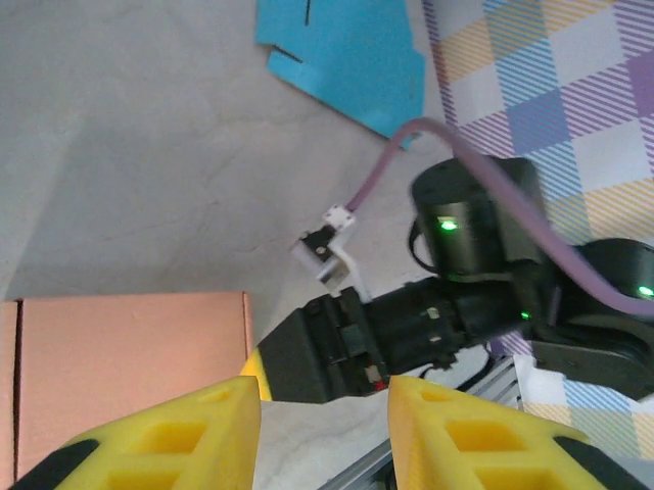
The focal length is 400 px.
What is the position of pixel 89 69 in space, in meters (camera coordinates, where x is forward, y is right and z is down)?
(0.296, -0.173, -0.132)

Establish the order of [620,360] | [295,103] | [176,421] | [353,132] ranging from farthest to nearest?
[353,132] → [295,103] → [620,360] → [176,421]

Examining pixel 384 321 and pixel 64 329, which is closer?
pixel 64 329

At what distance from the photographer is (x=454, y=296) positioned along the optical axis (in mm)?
258

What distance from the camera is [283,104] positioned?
43.2cm

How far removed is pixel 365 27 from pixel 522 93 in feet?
1.119

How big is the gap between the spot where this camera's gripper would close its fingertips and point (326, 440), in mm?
344

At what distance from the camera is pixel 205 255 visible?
339 mm

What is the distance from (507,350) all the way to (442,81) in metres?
0.532

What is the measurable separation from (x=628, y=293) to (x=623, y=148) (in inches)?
20.39

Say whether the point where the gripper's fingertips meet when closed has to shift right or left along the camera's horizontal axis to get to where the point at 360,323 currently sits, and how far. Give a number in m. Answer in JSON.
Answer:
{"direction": "right", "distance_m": 0.023}

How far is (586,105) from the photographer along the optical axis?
0.628m

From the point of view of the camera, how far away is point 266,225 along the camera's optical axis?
38.9cm

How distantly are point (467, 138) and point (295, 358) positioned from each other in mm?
656

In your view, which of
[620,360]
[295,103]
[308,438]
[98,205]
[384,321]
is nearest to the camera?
[620,360]

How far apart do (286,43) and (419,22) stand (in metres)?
0.389

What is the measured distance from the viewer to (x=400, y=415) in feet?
0.268

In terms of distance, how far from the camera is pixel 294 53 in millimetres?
426

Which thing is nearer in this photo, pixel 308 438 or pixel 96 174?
pixel 96 174

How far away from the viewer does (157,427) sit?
70 mm

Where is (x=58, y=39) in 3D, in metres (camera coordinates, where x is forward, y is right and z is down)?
(0.285, -0.189, -0.149)

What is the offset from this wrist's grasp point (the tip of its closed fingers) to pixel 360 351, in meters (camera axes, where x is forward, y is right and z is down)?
(0.148, 0.023, 0.028)

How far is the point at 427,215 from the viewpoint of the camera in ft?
0.748

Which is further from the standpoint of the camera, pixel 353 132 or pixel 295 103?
pixel 353 132

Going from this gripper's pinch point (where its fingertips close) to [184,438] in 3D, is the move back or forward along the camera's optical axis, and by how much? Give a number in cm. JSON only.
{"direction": "back", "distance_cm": 2.1}

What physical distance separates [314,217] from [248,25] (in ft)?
0.698

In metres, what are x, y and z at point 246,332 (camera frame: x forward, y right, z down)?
(0.302, -0.056, 0.065)
